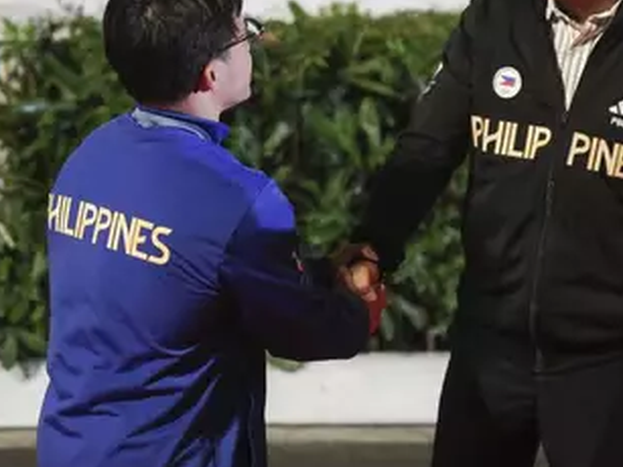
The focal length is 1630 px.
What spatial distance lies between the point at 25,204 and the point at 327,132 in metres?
1.01

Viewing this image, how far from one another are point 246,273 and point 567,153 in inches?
30.4

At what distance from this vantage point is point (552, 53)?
299 centimetres

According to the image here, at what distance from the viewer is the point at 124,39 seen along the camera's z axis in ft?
8.18

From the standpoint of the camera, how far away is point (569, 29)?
3.00 metres

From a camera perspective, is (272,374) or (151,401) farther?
(272,374)

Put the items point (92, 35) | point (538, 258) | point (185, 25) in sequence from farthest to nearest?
point (92, 35)
point (538, 258)
point (185, 25)

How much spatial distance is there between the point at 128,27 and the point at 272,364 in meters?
3.14

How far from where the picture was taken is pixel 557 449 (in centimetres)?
303

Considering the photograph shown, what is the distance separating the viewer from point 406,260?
17.6ft

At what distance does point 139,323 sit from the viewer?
2497mm

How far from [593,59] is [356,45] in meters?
2.47

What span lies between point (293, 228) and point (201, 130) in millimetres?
208

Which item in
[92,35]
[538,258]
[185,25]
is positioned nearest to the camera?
[185,25]

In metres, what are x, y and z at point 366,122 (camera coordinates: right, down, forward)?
(0.18, -0.36, 5.35)

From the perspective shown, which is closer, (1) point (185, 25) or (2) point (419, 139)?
(1) point (185, 25)

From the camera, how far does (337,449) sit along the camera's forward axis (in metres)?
5.37

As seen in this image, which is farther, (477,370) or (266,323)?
(477,370)

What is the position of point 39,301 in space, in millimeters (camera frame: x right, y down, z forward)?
(-885, 221, 5424)

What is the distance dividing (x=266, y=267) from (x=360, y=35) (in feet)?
9.80

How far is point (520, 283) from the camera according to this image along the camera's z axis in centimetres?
304

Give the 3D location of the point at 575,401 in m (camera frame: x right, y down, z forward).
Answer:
(0.49, 0.31, 3.03)

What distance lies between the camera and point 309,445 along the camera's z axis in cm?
541
